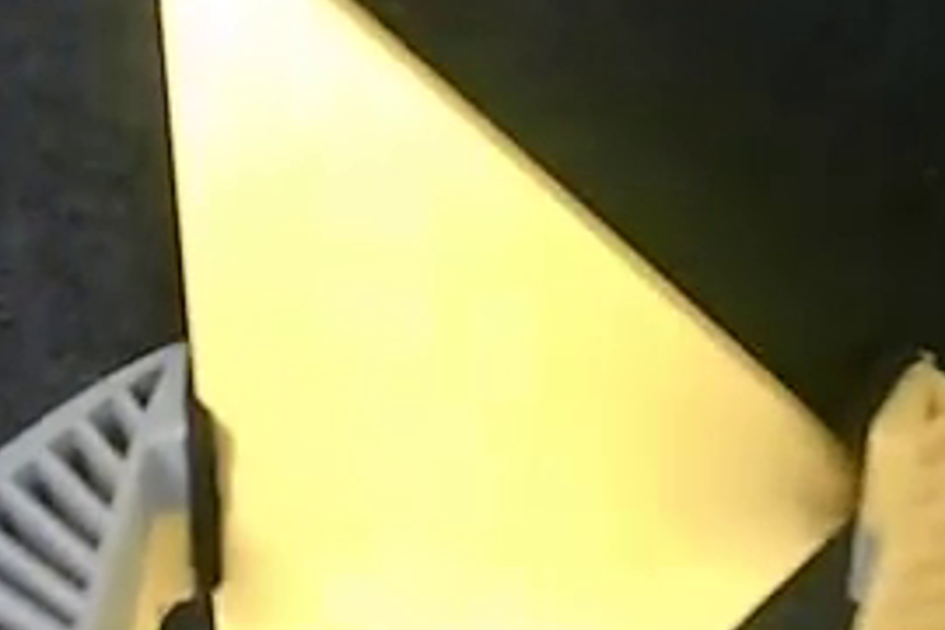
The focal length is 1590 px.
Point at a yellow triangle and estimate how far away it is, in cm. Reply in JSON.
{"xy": [512, 481], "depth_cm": 10.9}
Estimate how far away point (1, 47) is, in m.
0.107
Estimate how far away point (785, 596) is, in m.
0.121
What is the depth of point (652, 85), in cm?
10.7
